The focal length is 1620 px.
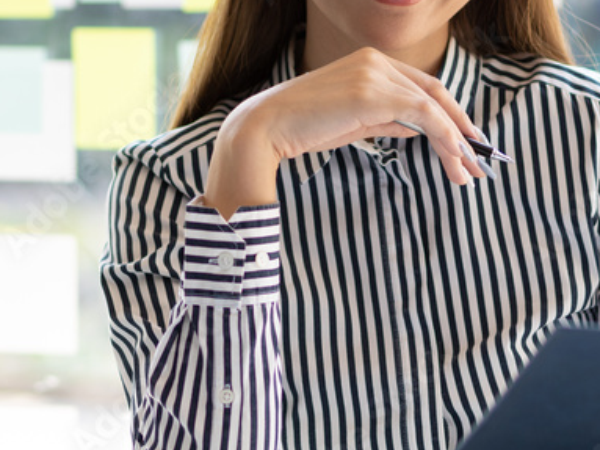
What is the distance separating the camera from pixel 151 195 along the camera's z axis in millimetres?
1832

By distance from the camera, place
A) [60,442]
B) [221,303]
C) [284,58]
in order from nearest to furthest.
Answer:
[221,303] → [284,58] → [60,442]

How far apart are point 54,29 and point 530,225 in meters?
1.96

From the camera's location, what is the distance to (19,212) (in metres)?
3.59

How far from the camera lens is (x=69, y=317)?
3611mm

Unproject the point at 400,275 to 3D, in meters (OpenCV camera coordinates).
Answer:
(0.11, 0.06, 1.80)

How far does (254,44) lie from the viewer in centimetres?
197

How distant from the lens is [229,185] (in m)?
1.61

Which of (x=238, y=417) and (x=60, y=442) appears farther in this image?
(x=60, y=442)

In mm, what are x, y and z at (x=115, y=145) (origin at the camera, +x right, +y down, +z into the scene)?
(-408, -176, 3546)

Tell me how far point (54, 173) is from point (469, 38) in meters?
1.78

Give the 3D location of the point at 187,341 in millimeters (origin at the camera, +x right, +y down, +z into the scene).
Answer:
(-114, 117, 1629)

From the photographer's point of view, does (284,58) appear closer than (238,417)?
No

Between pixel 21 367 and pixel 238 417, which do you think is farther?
pixel 21 367

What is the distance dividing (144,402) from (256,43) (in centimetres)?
51

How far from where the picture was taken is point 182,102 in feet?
6.47

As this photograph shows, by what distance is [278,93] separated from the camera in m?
1.61

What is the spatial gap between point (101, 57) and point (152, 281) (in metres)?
1.80

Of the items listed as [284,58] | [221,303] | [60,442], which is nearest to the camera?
[221,303]

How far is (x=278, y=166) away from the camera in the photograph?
1.77m

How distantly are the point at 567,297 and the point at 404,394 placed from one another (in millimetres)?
205

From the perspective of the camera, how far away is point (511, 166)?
5.95 feet

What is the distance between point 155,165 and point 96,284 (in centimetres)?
178
